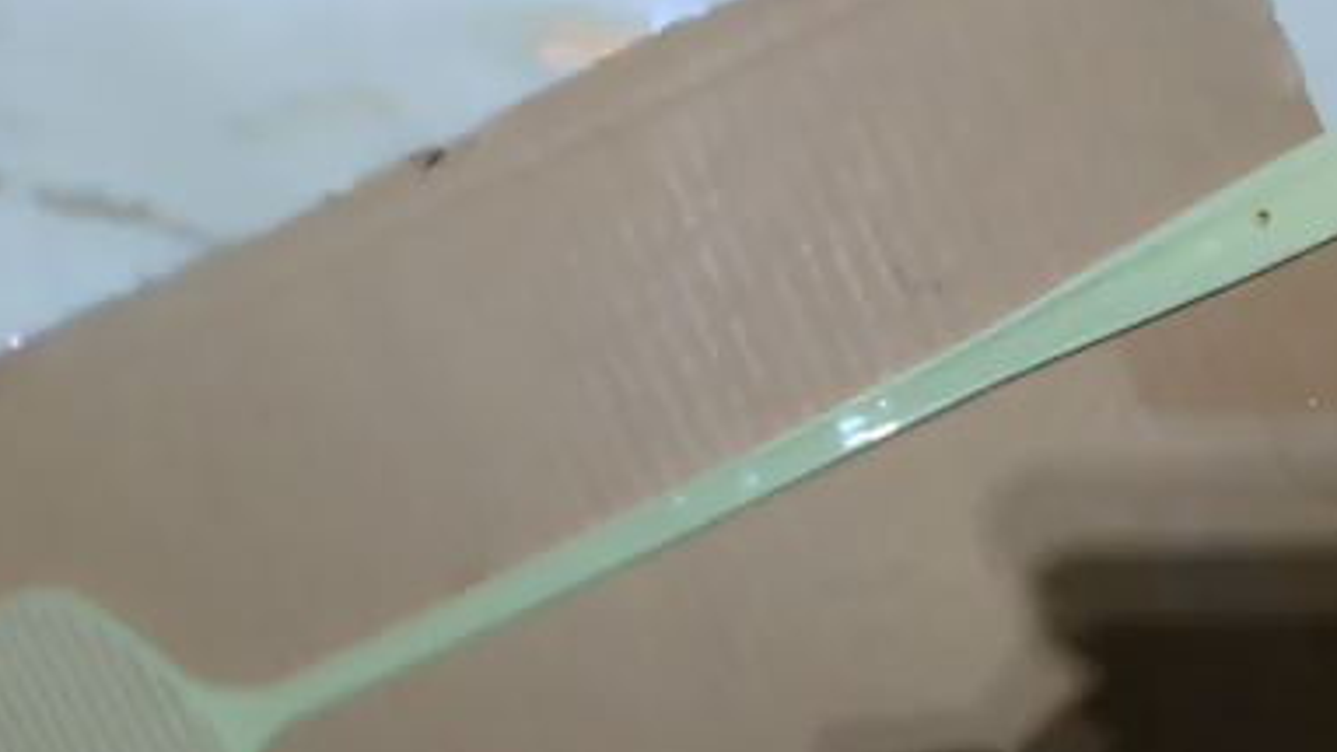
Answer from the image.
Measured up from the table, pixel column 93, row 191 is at 0.0 centimetres.
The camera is 39.3 centimetres above the table.
